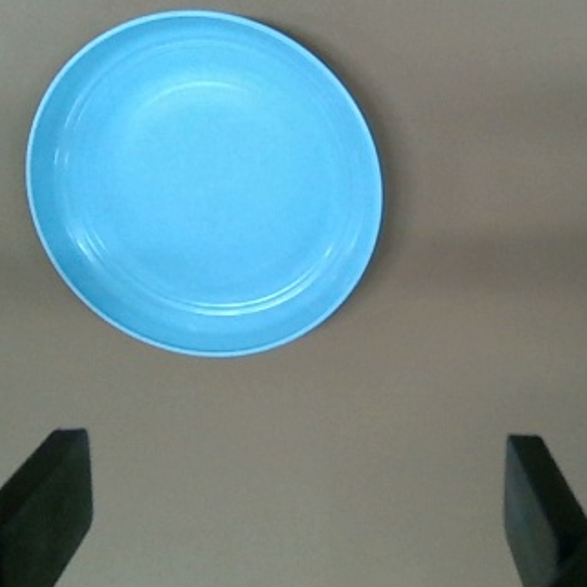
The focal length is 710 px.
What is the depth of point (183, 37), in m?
0.376
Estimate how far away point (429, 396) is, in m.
0.442
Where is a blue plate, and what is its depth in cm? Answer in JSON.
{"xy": [206, 186], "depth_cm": 40.7}
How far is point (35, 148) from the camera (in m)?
0.390
